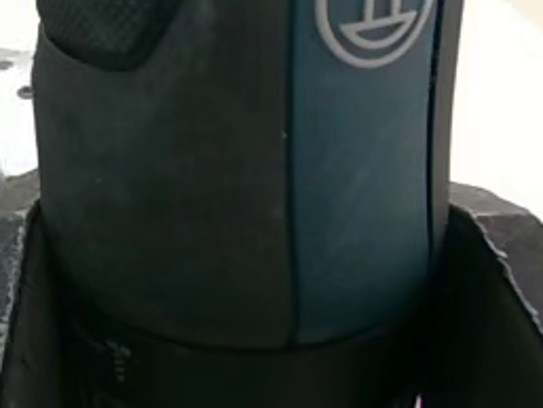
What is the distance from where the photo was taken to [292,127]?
6.1 centimetres

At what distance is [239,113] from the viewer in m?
0.060

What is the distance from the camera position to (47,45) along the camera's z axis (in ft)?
0.213

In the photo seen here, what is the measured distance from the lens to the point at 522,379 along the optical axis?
0.223 ft

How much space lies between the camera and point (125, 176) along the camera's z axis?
65mm

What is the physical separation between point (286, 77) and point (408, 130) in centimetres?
1.2

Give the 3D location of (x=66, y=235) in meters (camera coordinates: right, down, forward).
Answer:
(-0.018, 0.003, 0.072)

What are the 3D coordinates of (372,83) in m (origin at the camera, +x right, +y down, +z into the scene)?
(0.007, -0.009, 0.063)

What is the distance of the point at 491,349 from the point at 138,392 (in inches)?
1.20

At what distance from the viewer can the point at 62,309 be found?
0.077 meters

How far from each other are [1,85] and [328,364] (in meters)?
0.187

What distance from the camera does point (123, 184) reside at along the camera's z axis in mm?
65

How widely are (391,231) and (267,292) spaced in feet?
0.038

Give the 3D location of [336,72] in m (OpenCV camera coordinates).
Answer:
(0.005, -0.010, 0.061)

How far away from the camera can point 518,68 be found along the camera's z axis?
0.465 metres

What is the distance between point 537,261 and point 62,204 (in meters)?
0.040

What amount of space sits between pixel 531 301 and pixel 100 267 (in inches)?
1.36

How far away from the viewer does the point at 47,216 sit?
7.4 centimetres
